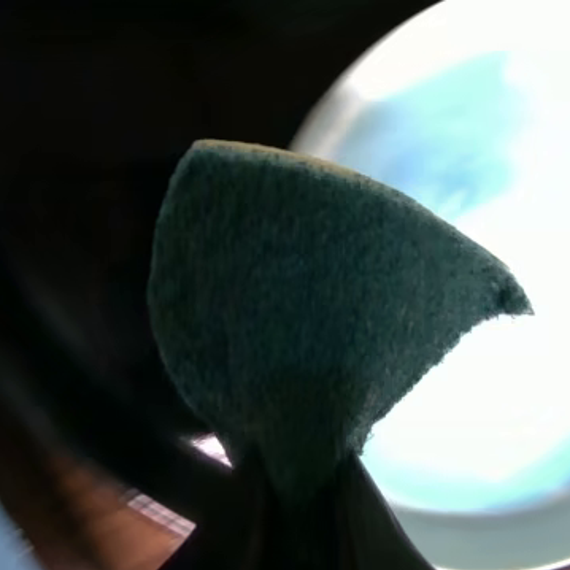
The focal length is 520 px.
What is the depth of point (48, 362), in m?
0.145
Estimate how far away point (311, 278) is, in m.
0.086
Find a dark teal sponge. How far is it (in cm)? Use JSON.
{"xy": [321, 288], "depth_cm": 8.6}
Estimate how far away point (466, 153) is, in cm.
16.4
